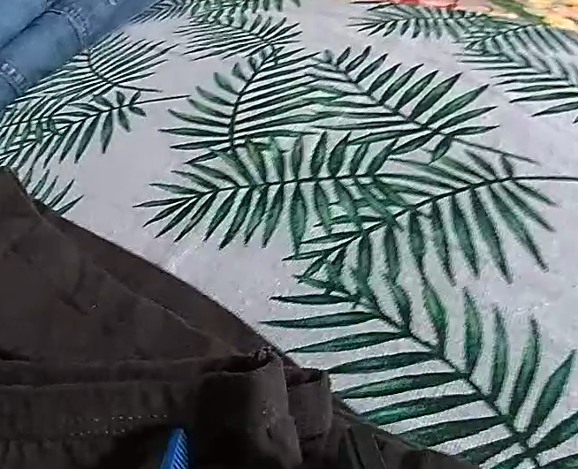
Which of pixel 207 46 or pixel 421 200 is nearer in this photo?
pixel 421 200

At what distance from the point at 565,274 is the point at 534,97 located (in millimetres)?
122

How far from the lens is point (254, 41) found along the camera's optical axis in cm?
34.6

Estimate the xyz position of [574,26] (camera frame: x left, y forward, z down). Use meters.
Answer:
(-0.589, 1.002, -0.451)

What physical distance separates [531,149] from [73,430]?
206 mm

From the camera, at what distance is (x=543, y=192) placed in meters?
0.204

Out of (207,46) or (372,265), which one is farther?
(207,46)

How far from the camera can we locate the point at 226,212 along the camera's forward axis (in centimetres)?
21.8

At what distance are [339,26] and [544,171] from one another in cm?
18.6

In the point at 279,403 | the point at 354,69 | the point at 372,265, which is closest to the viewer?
the point at 279,403

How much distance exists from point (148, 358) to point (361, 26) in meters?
0.267

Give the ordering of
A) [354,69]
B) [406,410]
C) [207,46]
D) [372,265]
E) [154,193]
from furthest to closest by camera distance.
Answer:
1. [207,46]
2. [354,69]
3. [154,193]
4. [372,265]
5. [406,410]

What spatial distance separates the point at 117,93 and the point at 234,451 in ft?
0.846

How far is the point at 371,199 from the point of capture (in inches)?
8.33

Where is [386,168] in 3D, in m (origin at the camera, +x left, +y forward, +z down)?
(-0.039, 0.225, -0.027)

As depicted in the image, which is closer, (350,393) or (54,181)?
(350,393)

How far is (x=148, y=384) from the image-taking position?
128 millimetres

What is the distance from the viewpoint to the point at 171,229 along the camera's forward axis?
0.215m

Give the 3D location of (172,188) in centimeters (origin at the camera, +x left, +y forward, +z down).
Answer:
(4.9, 23.6, -2.0)

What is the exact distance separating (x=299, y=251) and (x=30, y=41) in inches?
10.60

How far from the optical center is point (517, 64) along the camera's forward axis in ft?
0.937

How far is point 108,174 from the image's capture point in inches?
9.95

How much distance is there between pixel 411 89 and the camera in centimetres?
27.2
